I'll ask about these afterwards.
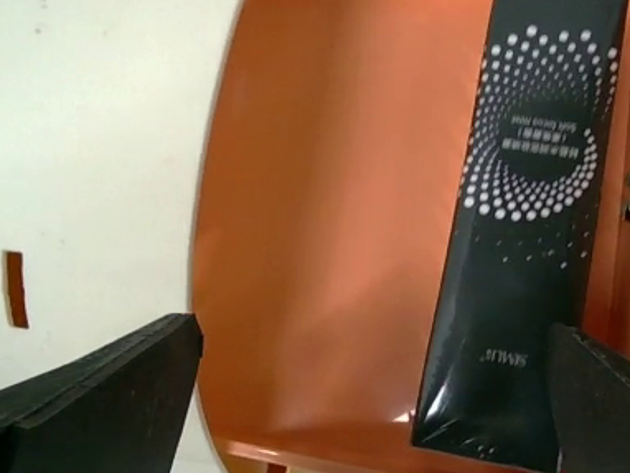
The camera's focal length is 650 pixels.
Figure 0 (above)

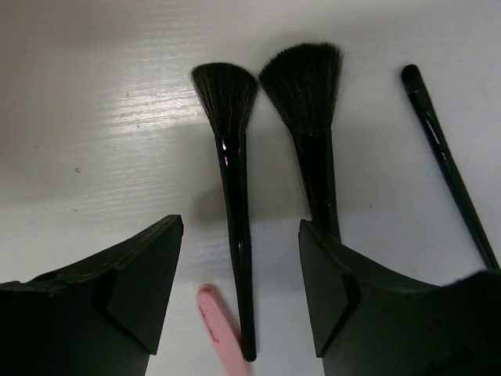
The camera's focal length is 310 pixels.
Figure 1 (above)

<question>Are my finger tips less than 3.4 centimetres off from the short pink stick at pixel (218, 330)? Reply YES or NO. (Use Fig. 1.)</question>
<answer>NO</answer>
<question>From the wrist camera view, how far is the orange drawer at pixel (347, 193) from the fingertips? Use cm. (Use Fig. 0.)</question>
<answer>roughly 8.6 centimetres</answer>
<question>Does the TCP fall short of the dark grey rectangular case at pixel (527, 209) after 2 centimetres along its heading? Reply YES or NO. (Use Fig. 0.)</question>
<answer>YES</answer>
